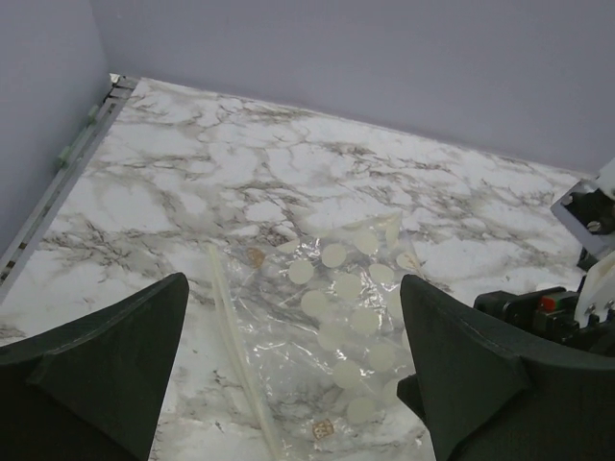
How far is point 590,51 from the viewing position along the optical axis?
0.584 meters

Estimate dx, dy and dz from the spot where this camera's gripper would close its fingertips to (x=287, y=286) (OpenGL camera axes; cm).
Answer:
(-2.3, -4.9, -34.5)

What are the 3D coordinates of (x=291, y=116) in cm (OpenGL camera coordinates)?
(-3.5, 21.7, -69.0)

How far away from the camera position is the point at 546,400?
5.8 cm

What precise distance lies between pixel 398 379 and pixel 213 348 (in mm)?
209

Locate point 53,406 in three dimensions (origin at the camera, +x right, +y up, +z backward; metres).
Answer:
(-0.049, -0.033, -0.071)

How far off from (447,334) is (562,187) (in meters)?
0.784

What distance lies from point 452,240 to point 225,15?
504 mm

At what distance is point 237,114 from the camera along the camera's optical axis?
2.181ft

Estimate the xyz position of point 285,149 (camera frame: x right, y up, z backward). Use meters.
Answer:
(-0.042, 0.145, -0.638)

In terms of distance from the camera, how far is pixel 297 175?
61.0 centimetres

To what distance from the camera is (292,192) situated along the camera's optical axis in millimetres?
586

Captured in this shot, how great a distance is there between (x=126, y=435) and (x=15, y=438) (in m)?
0.039

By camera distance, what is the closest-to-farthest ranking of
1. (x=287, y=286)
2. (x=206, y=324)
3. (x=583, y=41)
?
1. (x=206, y=324)
2. (x=287, y=286)
3. (x=583, y=41)

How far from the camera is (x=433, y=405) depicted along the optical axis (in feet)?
0.365

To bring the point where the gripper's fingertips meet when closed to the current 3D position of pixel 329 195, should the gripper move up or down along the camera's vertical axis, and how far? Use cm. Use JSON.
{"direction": "up", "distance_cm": 8.2}

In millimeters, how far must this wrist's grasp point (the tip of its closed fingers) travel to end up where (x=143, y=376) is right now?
62

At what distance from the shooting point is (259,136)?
64.3 cm

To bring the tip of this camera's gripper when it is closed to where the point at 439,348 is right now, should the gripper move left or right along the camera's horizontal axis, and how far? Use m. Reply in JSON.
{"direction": "right", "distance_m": 0.043}

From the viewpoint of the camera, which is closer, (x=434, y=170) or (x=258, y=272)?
(x=258, y=272)

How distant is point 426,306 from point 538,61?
2.177 ft

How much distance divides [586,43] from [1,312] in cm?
87.1

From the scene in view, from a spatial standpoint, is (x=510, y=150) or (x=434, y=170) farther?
(x=510, y=150)

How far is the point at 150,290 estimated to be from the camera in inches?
4.84

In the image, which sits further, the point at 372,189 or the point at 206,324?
the point at 372,189

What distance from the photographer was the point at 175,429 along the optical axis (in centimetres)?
37.8

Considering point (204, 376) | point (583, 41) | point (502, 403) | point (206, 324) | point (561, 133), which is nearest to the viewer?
point (502, 403)
